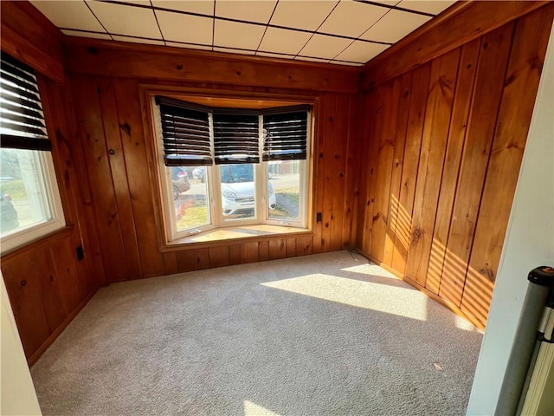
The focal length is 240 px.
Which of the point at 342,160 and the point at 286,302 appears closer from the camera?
the point at 286,302

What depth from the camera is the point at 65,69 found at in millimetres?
1887

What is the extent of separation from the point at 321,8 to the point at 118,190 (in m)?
2.18

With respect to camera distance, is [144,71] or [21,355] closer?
[21,355]

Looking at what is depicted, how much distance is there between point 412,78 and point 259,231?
2.12m

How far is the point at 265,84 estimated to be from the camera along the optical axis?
2.35 m

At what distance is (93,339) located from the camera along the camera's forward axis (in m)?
1.61

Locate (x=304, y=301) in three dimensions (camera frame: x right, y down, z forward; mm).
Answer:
(232, 791, 2014)

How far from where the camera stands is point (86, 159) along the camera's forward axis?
206 centimetres

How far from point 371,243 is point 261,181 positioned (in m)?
1.49

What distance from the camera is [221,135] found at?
8.64 ft

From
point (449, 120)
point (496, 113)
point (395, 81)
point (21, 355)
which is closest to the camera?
point (21, 355)

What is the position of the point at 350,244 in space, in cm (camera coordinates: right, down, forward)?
(95, 48, 307)

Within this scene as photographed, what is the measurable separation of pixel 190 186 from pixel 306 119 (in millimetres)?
1501

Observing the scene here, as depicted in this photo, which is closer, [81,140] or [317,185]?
[81,140]

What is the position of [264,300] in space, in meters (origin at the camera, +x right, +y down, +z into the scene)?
(-0.11, 0.79, 2.03)

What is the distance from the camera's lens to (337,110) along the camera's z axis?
2.65m

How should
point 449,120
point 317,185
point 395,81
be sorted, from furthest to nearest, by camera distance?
point 317,185 > point 395,81 > point 449,120

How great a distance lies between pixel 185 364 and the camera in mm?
1414

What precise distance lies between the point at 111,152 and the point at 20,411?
1939 mm

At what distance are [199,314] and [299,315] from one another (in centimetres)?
79

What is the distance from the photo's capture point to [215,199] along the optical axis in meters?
2.82

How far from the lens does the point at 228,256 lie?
8.68 ft
